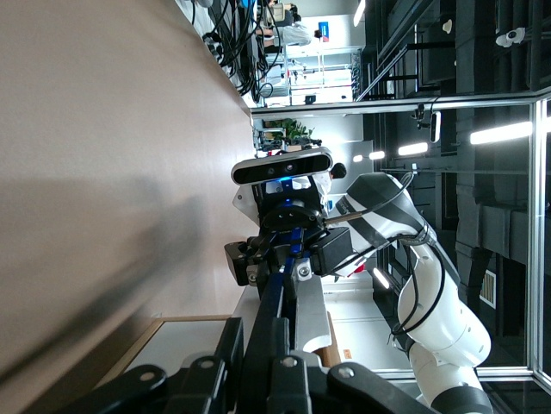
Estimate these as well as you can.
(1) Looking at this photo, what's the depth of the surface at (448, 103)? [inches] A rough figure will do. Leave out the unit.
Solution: 52
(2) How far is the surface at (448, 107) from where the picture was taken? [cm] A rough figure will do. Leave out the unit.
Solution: 133
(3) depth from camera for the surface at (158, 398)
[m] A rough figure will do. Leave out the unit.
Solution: 0.11
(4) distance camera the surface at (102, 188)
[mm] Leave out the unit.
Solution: 308
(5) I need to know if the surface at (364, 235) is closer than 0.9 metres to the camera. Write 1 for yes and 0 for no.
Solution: 1
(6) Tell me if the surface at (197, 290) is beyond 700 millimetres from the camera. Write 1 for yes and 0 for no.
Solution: 0
